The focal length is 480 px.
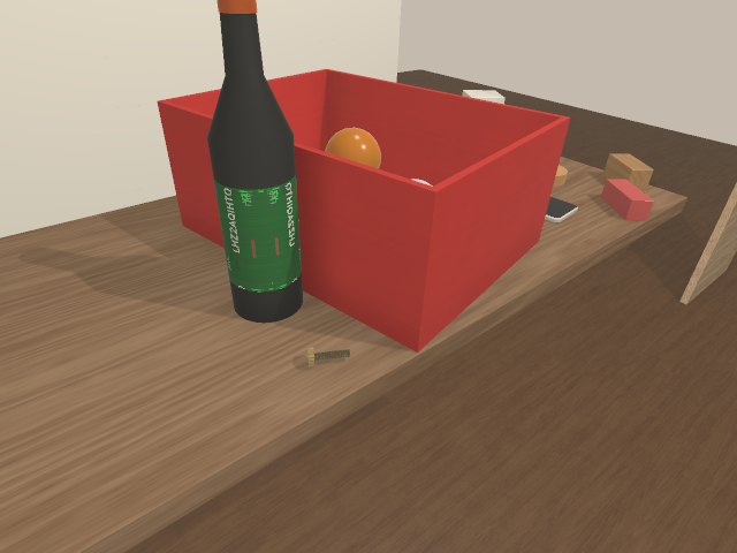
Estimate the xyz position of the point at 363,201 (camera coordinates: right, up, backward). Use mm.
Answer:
(-5, 68, -435)

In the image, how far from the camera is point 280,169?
1.399 feet

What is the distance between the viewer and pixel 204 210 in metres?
0.623

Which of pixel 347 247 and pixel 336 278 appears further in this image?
pixel 336 278

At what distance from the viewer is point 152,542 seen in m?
1.227

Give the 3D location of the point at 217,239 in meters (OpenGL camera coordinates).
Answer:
(-0.199, 0.049, -0.633)

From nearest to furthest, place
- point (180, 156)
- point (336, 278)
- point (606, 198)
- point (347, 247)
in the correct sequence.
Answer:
1. point (347, 247)
2. point (336, 278)
3. point (180, 156)
4. point (606, 198)

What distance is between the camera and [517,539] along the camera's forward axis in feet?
4.128

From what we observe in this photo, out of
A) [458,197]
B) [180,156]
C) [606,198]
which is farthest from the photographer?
[606,198]

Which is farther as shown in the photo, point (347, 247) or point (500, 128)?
point (500, 128)

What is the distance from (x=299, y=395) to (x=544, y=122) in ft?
1.432

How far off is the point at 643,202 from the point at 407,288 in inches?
18.83

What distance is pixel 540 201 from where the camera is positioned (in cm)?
60.7

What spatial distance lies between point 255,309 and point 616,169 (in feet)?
2.256

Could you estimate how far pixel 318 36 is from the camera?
3.520 feet

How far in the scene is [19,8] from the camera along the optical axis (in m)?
0.738

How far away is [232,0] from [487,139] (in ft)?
1.275

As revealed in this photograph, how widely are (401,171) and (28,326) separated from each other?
0.529 m

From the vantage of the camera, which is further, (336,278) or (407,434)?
(407,434)

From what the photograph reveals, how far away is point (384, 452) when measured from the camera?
146.9 centimetres

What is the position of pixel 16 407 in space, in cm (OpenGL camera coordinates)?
(-29.5, -11.0, -40.4)

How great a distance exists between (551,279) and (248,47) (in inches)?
16.99

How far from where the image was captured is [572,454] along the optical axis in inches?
58.35
